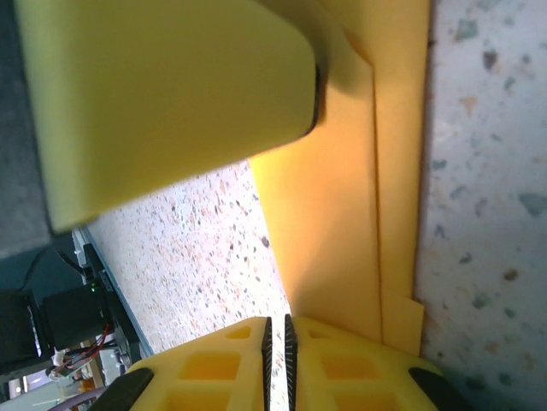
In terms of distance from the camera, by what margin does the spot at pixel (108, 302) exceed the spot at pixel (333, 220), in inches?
12.0
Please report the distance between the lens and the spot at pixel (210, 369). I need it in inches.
2.8
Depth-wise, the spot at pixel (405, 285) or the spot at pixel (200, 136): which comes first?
spot at pixel (200, 136)
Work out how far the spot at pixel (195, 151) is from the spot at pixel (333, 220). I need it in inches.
1.6
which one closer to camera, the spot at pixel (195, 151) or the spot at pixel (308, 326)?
spot at pixel (195, 151)
